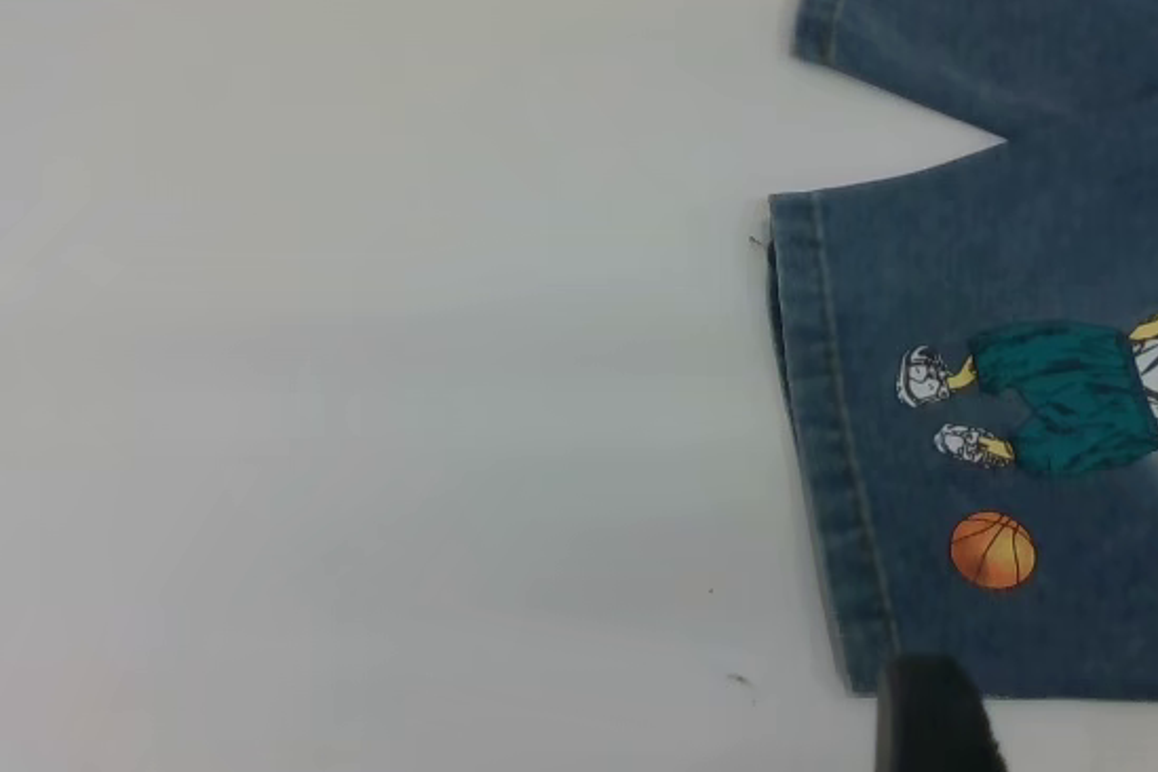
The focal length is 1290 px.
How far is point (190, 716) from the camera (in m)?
0.425
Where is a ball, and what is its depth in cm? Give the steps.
Pixel: (992, 547)
Edge pixels: (952, 551), (1034, 551)
Size in pixels = 1034 - 952 = 82 px
Physical size ≈ 2.7 cm
Distance from the camera = focal length * physical size / size in pixels = 1290 * 2.7 / 82 = 42.5 cm
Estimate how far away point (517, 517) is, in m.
0.454
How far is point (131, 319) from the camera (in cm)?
50.8
